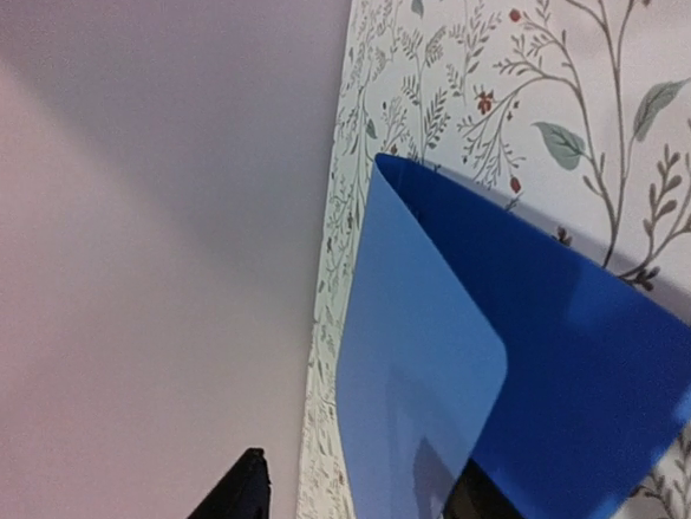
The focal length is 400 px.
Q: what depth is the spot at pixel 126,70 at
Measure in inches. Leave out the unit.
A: 15.3
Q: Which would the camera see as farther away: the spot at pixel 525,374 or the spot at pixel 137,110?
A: spot at pixel 137,110
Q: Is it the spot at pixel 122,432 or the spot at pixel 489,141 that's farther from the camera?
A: spot at pixel 122,432
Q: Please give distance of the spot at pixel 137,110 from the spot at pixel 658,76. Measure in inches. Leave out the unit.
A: 18.7
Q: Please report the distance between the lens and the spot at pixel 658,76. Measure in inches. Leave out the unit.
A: 3.6
